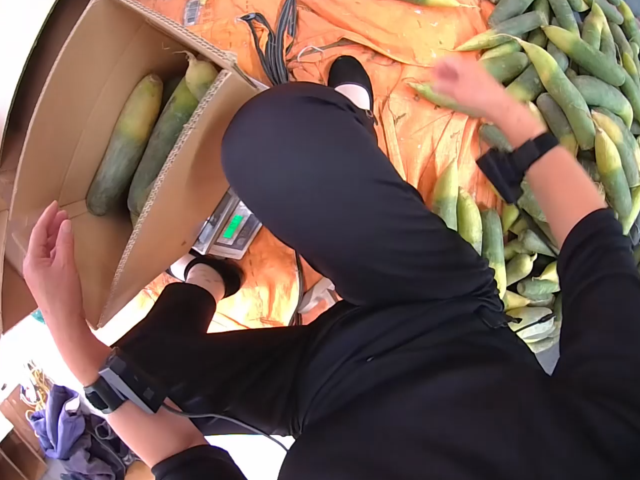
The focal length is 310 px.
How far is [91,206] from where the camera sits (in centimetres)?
40.1

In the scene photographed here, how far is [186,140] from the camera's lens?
0.227 meters

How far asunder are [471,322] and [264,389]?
0.266m

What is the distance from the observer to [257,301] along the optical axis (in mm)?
720

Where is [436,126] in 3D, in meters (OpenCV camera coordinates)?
(0.256, -0.251, 0.613)

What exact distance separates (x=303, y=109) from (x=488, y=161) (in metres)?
0.238

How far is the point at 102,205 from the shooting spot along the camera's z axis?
41.1cm

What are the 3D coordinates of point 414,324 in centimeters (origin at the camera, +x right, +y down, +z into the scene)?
(9.8, 8.8, 30.3)

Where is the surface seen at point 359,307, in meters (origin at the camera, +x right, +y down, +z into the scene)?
(0.046, 0.079, 0.351)

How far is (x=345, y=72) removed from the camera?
55.0 cm

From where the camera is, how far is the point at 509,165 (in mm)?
300

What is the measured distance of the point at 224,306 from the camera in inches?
29.40

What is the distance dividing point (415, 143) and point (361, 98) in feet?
0.517

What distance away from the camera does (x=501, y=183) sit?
0.320 metres

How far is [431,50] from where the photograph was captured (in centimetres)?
56.3

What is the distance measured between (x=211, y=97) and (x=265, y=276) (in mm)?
522
